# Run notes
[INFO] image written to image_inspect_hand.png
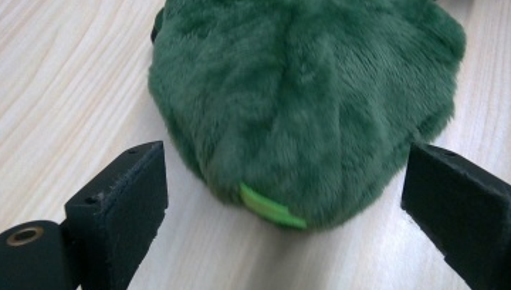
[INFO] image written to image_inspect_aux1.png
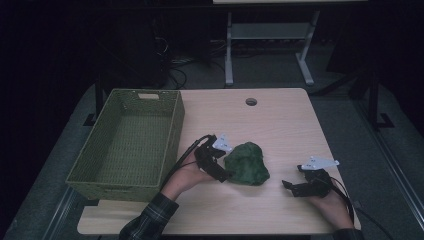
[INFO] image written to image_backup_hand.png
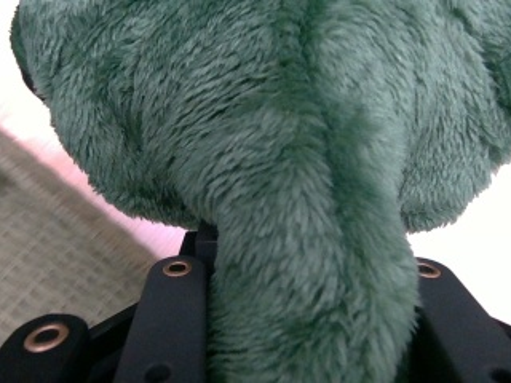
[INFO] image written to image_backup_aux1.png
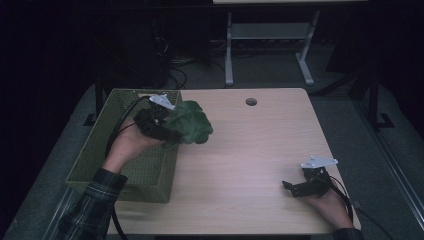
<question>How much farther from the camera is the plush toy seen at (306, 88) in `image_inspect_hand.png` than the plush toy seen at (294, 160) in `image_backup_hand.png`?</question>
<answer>0.056 m.</answer>
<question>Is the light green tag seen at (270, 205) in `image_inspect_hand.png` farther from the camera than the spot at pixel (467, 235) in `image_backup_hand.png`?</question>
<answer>No.</answer>
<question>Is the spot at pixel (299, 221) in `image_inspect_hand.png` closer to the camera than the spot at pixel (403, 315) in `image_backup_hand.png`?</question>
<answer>No.</answer>
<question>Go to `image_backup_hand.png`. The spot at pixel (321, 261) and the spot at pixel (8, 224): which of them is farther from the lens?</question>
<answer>The spot at pixel (8, 224).</answer>
